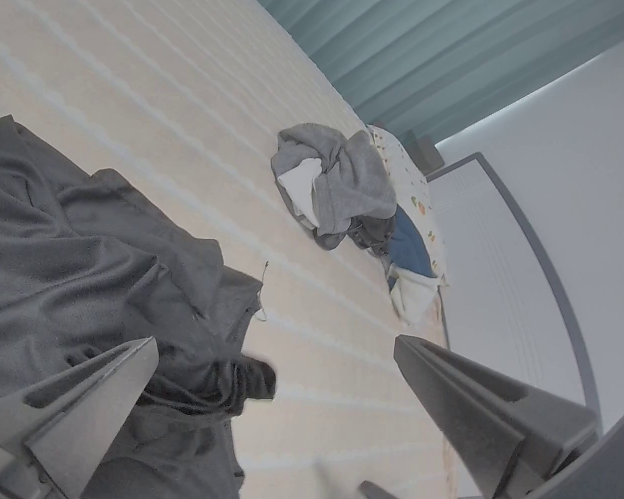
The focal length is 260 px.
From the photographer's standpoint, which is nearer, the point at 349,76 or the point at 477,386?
the point at 477,386

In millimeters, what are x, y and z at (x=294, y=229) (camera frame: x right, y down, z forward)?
(-27, -30, 384)

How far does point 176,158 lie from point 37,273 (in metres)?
0.186

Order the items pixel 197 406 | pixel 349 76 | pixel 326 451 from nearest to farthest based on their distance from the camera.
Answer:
pixel 197 406
pixel 326 451
pixel 349 76

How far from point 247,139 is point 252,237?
165 mm

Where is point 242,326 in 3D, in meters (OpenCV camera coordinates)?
(-0.068, 0.078, 0.249)

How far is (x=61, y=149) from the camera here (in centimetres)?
14.3

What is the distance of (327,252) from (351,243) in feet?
0.365

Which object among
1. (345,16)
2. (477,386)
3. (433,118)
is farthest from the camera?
(433,118)

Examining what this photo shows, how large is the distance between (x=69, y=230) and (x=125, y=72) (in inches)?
8.70

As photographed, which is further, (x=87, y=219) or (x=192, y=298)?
(x=192, y=298)

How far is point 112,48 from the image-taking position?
19.7 cm

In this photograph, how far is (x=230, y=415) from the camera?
0.191 metres

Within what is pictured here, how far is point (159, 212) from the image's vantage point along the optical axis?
0.204 metres

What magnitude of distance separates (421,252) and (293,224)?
13.73 inches

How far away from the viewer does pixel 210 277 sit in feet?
0.658

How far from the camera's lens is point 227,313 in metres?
0.229

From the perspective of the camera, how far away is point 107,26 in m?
0.193

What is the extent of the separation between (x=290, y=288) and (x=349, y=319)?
0.484 ft

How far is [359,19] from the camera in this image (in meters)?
1.037

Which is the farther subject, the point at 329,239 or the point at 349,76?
the point at 349,76

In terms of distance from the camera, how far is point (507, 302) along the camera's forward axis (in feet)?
2.649

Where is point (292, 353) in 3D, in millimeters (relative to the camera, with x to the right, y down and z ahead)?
(-21, 123, 299)
